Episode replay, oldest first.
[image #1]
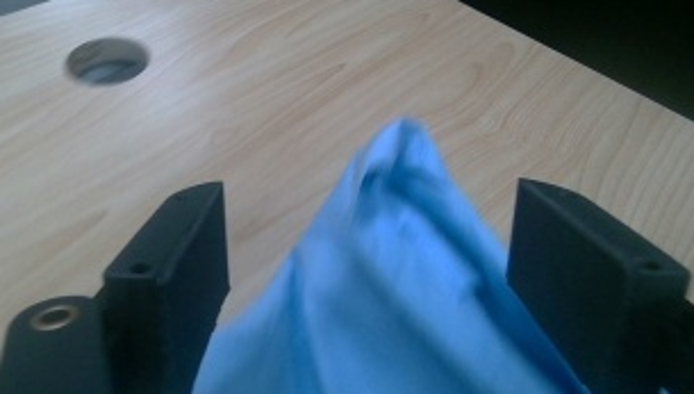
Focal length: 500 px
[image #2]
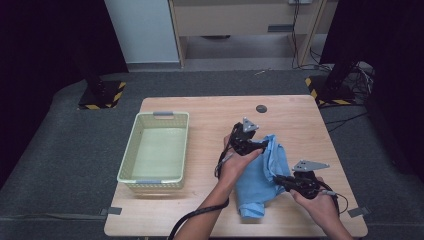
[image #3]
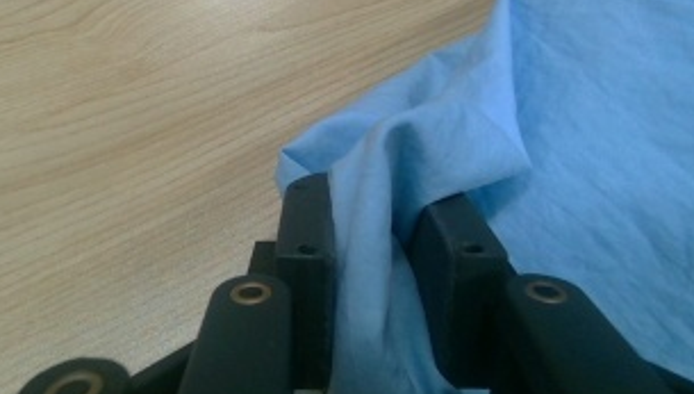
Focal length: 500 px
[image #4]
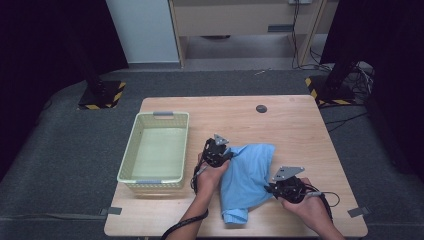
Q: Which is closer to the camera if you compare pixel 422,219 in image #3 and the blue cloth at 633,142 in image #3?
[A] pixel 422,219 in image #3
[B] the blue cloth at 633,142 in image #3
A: A
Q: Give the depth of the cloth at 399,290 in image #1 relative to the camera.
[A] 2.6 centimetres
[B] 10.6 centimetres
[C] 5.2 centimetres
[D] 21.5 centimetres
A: D
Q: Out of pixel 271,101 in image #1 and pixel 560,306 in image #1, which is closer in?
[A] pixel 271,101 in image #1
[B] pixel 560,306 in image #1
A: B
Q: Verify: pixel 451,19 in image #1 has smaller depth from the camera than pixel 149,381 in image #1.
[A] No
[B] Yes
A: A
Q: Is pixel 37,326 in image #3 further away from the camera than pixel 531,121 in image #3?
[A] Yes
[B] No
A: B
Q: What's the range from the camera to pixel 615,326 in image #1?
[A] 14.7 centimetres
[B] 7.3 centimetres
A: B
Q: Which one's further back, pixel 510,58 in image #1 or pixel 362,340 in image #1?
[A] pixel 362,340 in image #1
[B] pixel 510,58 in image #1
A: B
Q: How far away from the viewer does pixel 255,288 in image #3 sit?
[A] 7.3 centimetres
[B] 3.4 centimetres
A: A
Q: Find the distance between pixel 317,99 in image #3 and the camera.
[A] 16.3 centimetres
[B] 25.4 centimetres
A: A
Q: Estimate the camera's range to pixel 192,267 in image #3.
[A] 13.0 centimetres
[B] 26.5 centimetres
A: A
